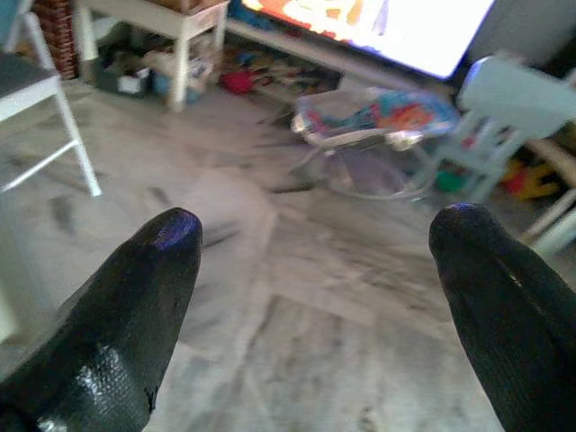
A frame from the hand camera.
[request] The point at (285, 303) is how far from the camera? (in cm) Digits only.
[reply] 102.4
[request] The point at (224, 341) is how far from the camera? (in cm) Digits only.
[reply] 90.3
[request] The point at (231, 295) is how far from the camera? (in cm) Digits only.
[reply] 99.8
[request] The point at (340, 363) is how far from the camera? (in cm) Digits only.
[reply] 93.9
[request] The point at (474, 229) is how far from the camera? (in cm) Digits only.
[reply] 8.8
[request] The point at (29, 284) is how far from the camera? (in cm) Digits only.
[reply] 87.4
